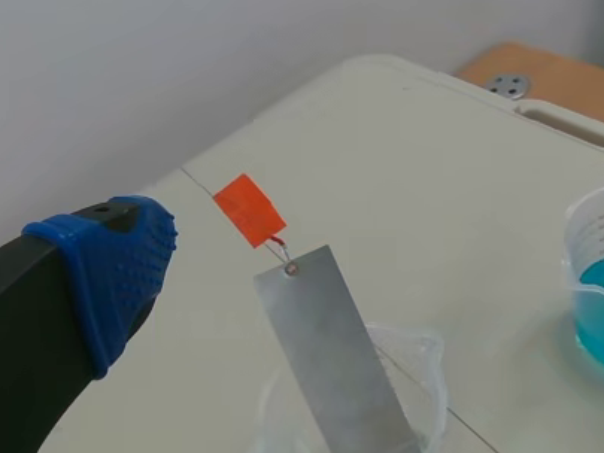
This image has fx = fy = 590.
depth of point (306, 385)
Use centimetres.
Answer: 31.1 cm
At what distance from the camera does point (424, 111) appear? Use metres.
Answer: 0.582 m
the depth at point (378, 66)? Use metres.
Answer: 0.665 m
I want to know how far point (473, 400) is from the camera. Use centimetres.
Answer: 35.7 cm
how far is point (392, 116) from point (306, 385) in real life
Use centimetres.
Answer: 35.2 cm
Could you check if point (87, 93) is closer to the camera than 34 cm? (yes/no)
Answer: no
